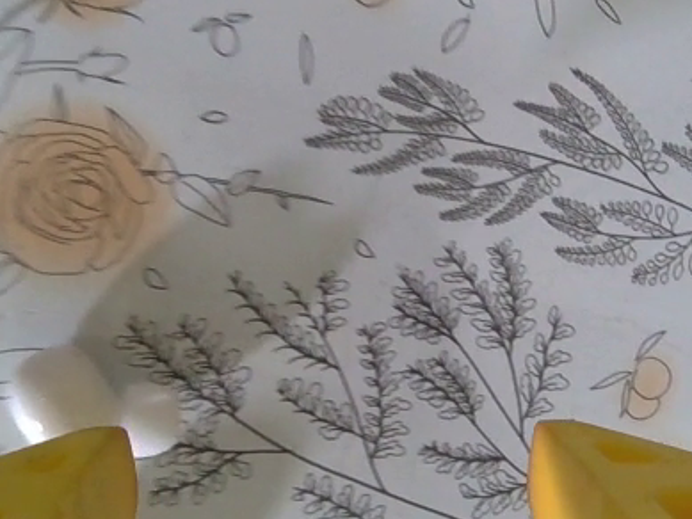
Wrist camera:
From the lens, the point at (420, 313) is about 13.4 cm away.
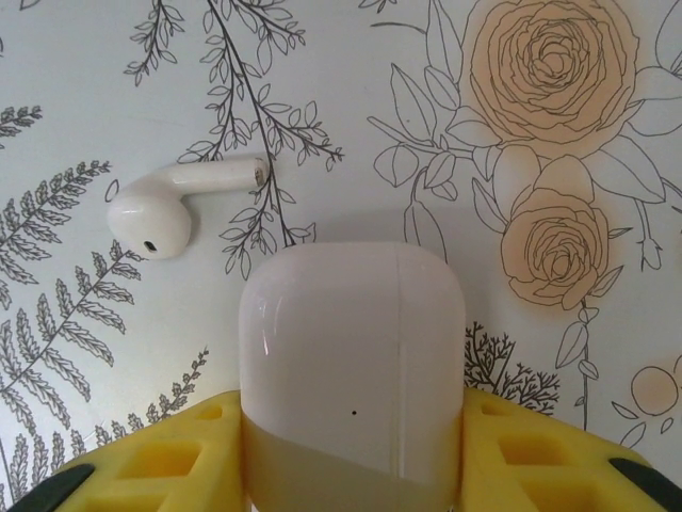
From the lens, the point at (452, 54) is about 9.1 cm away.
